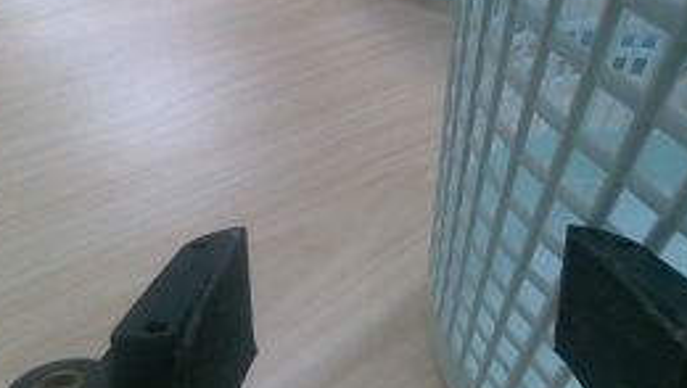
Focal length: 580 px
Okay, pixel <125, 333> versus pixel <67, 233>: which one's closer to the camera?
pixel <125, 333>

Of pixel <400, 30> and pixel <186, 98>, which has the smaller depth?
pixel <186, 98>

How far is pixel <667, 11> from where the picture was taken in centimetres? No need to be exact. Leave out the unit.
8

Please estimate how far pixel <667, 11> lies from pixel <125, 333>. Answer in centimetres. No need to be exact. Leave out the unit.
8

